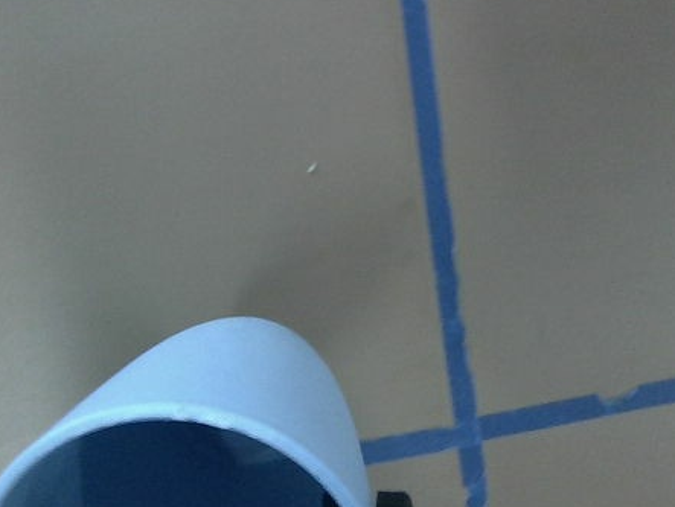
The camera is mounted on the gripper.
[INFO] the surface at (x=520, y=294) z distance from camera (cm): 28
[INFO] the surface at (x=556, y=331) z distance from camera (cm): 28
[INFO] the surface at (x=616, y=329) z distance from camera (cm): 28
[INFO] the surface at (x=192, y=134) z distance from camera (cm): 27
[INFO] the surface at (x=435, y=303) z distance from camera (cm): 28
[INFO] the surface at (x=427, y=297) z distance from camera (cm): 28
